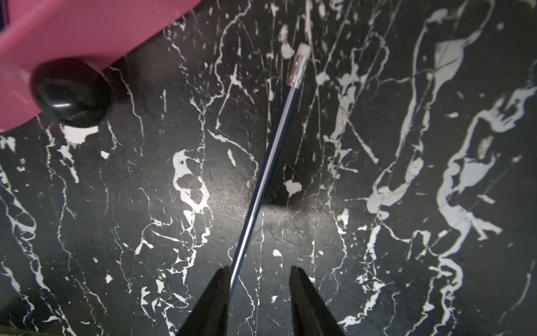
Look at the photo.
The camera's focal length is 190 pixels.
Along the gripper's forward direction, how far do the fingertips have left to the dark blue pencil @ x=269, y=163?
4.4 cm
